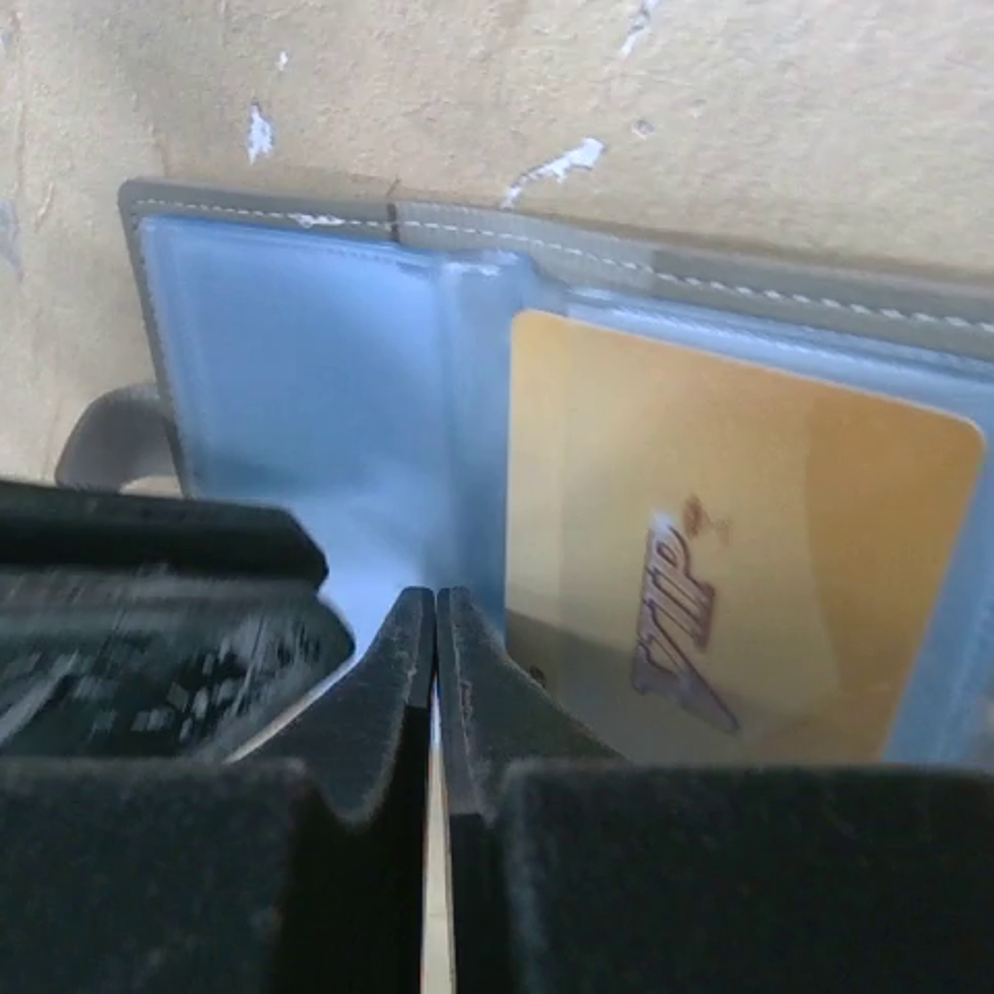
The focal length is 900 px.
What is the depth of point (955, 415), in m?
0.095
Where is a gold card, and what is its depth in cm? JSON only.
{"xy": [742, 549], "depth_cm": 11.2}
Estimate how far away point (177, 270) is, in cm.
15.2
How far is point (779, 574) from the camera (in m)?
0.111
